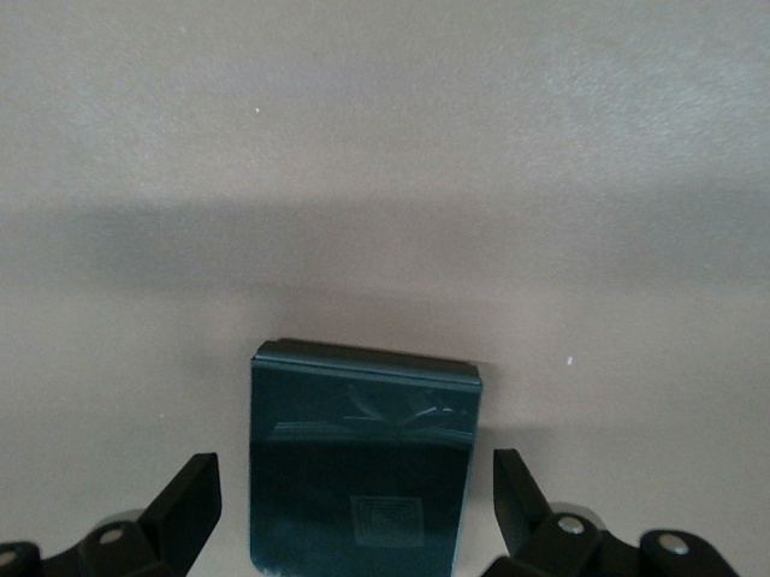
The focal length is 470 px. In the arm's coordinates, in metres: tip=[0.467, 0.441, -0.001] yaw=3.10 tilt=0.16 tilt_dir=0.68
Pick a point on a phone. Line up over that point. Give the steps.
Phone: at (361, 463)
Where the gripper would land: (357, 459)
Error right in the picture: about 0.005 m
Error up in the picture: about 0.010 m
Picture right, in the arm's axes = (cos(yaw), sin(yaw)) = (cos(3.10), sin(3.10)) = (-0.999, 0.042)
Picture up, in the arm's axes = (-sin(yaw), cos(yaw)) = (-0.042, -0.999)
Move = error right * picture right + error up * picture up = 0.005 * (-0.999, 0.042) + 0.010 * (-0.042, -0.999) = (-0.005, -0.010) m
Goal = tip + move = (0.467, 0.441) + (-0.005, -0.010) = (0.462, 0.431) m
Distance to move = sqrt((-0.005)^2 + (-0.010)^2) = 0.011 m
Lined up to begin with (within 0.02 m)? 0.011 < 0.02, so yes
